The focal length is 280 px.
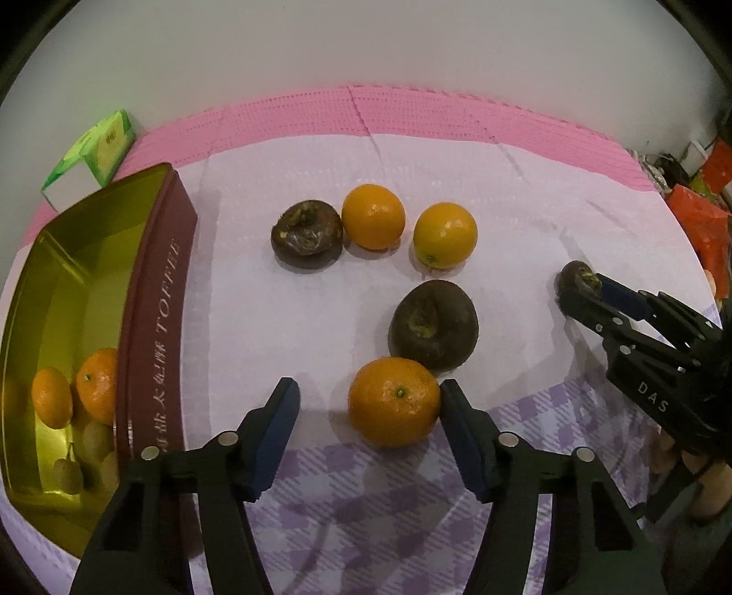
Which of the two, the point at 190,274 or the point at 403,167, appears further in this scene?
the point at 403,167

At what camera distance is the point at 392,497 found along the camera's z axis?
0.11 meters

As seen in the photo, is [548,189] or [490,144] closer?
[548,189]

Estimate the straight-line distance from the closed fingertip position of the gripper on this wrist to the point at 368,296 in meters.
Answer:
0.05

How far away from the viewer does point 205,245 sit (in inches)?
6.45

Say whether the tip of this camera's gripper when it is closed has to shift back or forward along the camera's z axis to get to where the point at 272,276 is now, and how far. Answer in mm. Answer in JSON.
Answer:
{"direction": "forward", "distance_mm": 25}

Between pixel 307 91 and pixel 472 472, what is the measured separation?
394mm

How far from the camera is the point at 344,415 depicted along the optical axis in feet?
0.41

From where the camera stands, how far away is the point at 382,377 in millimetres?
107

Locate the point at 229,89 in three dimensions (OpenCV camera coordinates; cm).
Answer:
(-17.7, -28.4, 24.5)

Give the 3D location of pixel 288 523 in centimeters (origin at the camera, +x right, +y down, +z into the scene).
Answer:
(-3.6, 9.8, 9.9)

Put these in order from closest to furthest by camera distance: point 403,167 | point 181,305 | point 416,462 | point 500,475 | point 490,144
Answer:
point 500,475 → point 416,462 → point 181,305 → point 403,167 → point 490,144

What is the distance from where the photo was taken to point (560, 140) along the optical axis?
29.2 cm

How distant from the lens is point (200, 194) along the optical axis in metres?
0.18

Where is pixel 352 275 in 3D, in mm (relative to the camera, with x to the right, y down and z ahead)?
(-9, -20, 160)

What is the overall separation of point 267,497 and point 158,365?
0.08 meters

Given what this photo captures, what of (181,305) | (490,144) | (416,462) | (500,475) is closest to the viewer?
(500,475)

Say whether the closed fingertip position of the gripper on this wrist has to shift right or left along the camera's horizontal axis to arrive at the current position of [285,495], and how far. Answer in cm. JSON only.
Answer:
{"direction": "left", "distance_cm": 3.7}

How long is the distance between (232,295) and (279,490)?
4.22 inches

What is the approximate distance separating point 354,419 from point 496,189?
0.21 metres

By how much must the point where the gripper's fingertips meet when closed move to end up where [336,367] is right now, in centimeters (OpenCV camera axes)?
(-1.5, -0.7, 0.5)

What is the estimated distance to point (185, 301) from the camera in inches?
5.72

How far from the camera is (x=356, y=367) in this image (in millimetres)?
136

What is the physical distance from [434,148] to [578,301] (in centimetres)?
18.3

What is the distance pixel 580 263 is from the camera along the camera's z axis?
0.15 m

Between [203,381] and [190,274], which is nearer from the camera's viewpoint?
[203,381]

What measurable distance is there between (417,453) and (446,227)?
115 mm
